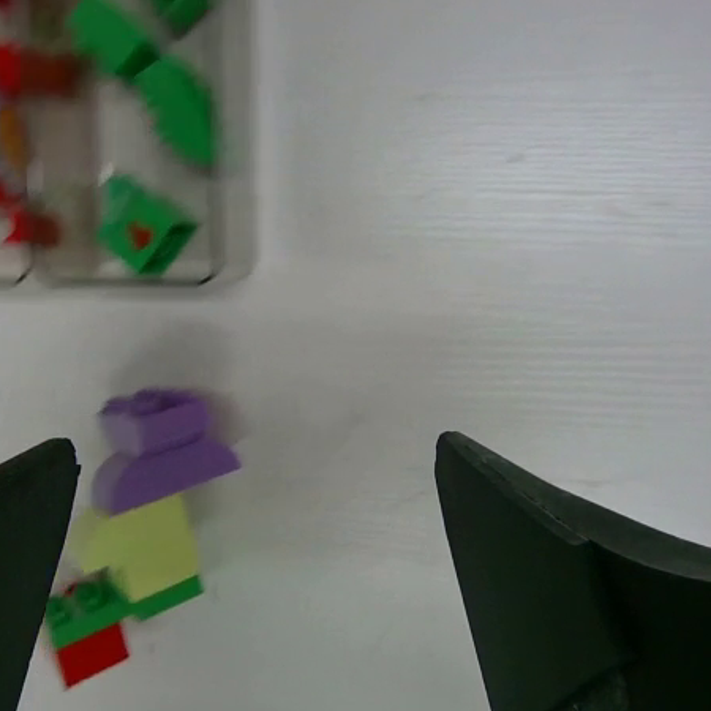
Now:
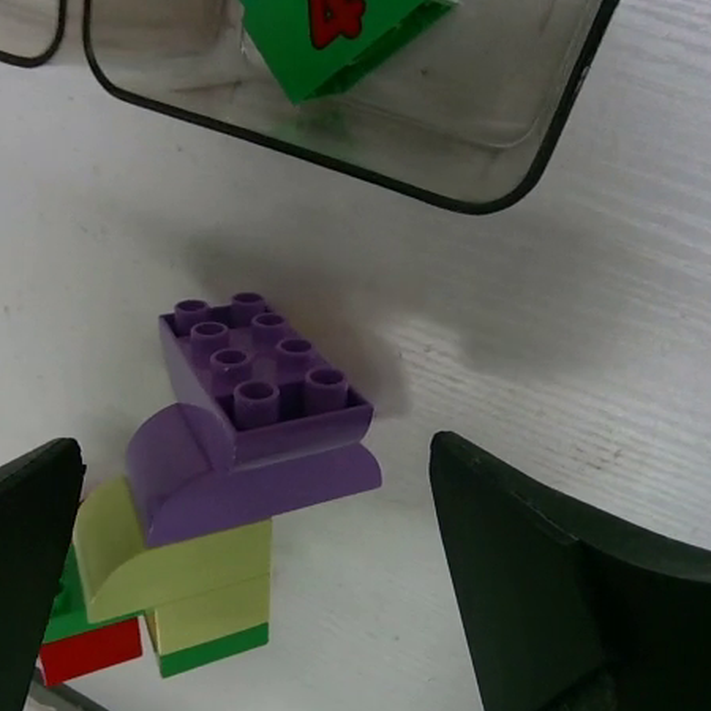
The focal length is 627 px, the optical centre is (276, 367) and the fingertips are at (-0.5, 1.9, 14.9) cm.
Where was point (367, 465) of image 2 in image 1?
[227, 456]
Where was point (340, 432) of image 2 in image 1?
[197, 416]
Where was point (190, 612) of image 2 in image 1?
[146, 567]
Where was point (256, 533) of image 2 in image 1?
[174, 505]
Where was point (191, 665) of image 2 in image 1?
[156, 613]
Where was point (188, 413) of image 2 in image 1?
[121, 452]
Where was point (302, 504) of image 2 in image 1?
[196, 482]
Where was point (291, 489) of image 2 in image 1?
[187, 472]
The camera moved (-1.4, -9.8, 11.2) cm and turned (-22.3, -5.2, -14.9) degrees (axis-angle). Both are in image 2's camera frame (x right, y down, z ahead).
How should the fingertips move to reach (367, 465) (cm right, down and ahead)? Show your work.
Match in image 1: (227, 456)
Lens distortion: small
With the camera's turn undone = (227, 456) rotated by (22.3, 5.2, 14.9) degrees = (294, 202)
Parallax in y = 202 - 465 = -263 px
Pixels from centre = 202 - 367 = -165 px
Depth = (focal length × move down - pixels from centre × move ahead) / parallax = (627 × (-9.8) - (-165) × 11.2) / (-263) = (-6144.6 - (-1848)) / (-263) = -4296.6 / (-263) = 16.3 cm
Right of the camera = (x - centre x) × depth / focal length = (367 - 276) × 16.3 / 627 = 2.4 cm
Down from the camera = (y - centre y) × depth / focal length = (465 - 367) × 16.3 / 627 = 2.5 cm
From the fingertips = (right, down, depth) - fingertips = (2.4, 2.5, 16.3) - (-0.5, 1.9, 14.9) = (2.9, 0.6, 1.4) cm
Is that point where the fingertips would close? maybe
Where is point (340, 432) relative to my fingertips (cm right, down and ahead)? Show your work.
Match in image 1: (197, 416)
Lens distortion: small
With the camera's turn undone = (197, 416) rotated by (22.3, 5.2, 14.9) degrees = (274, 153)
Parallax in y = 153 - 432 = -279 px
Pixels from centre = 153 - 367 = -214 px
Depth = (focal length × move down - pixels from centre × move ahead) / parallax = (627 × (-9.8) - (-214) × 11.2) / (-279) = (-6144.6 - (-2396.8)) / (-279) = -3747.8 / (-279) = 13.4 cm
Right of the camera = (x - centre x) × depth / focal length = (340 - 276) × 13.4 / 627 = 1.4 cm
Down from the camera = (y - centre y) × depth / focal length = (432 - 367) × 13.4 / 627 = 1.4 cm
From the fingertips = (right, down, depth) - fingertips = (1.4, 1.4, 13.4) - (-0.5, 1.9, 14.9) = (1.9, -0.5, -1.5) cm
Is that point where the fingertips would close? maybe
